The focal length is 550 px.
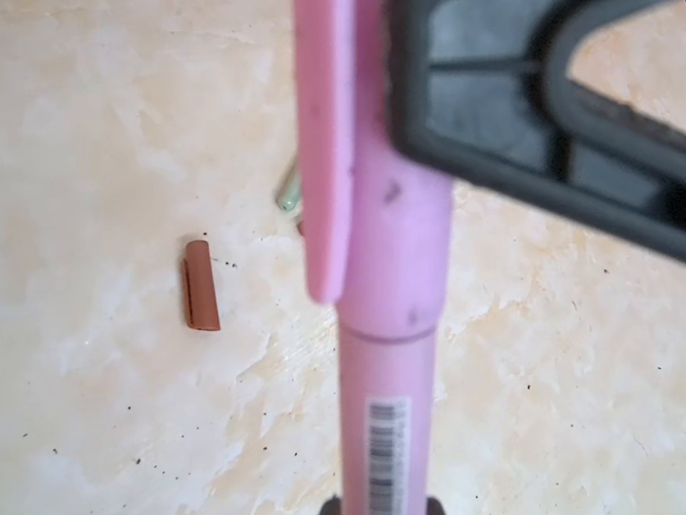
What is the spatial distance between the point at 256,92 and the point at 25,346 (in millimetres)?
170

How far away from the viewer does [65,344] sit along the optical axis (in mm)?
253

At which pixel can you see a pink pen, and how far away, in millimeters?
(384, 450), 66 millimeters

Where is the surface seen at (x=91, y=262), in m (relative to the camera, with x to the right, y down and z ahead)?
(-0.116, 0.001, 0.265)

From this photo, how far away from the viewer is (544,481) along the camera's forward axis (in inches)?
12.92

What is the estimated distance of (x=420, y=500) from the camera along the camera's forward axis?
0.234 ft

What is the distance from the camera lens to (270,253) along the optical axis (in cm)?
30.0

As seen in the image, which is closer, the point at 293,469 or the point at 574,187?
the point at 574,187

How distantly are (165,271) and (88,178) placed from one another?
56mm

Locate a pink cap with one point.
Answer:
[374,25]

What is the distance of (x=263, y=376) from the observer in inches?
11.07

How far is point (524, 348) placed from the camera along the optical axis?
34.9cm

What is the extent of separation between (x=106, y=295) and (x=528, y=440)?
0.804ft

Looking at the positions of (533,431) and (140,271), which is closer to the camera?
(140,271)

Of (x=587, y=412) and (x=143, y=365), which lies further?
(x=587, y=412)

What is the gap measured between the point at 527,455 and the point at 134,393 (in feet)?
0.723

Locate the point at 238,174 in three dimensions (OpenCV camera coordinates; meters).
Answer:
(-0.057, -0.044, 0.306)

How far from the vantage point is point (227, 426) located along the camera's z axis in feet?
0.883

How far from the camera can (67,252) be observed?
10.34 inches
